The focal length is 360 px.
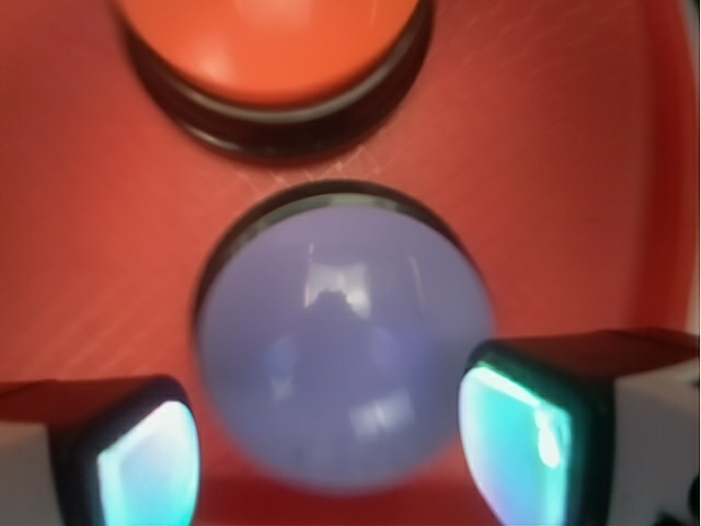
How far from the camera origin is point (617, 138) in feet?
0.383

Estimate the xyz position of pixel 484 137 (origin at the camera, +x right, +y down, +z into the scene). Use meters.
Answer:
(0.048, -0.042, 0.113)

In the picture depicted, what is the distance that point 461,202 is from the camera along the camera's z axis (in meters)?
0.114

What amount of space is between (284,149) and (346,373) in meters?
0.061

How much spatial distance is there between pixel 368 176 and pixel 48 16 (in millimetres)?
115

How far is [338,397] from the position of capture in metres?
0.082

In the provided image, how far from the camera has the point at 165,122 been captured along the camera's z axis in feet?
0.353

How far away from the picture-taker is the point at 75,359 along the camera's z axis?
4.34 inches

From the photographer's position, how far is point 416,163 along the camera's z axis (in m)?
0.111

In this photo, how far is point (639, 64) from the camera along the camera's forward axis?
115 millimetres

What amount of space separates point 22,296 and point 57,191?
0.035 meters

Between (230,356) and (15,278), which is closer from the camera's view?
(230,356)

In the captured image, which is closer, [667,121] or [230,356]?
[230,356]

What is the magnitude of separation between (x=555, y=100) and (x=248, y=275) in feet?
0.375

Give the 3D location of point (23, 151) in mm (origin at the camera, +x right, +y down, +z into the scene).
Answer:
(-97, -36, 104)

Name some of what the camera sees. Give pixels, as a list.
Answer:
- button (345, 330)

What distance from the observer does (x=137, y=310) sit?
0.365ft
